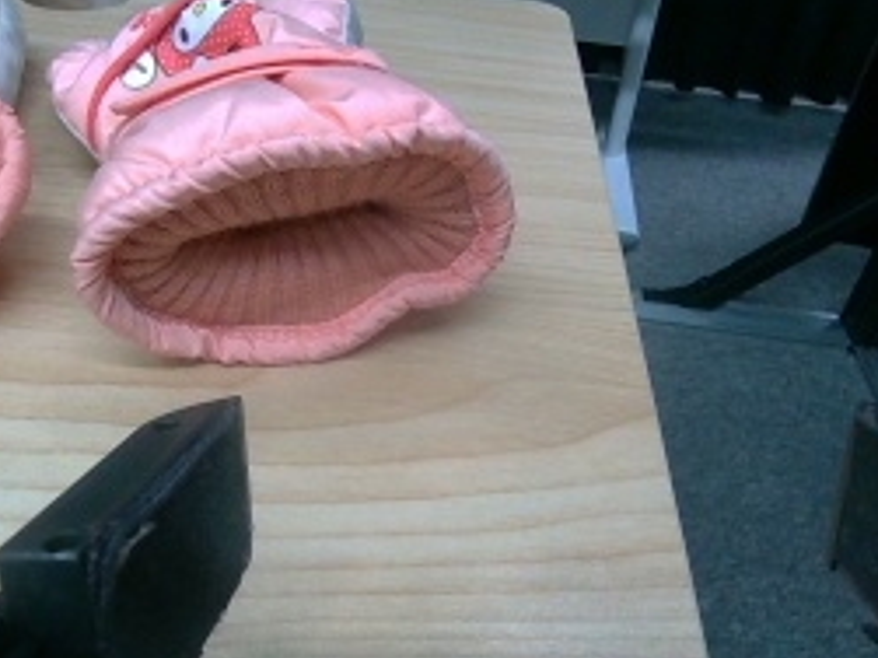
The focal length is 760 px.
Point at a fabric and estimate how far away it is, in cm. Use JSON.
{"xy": [299, 211], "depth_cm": 16.6}
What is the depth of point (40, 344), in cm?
18.4
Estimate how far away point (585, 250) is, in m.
0.239
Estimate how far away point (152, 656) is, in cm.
7.3
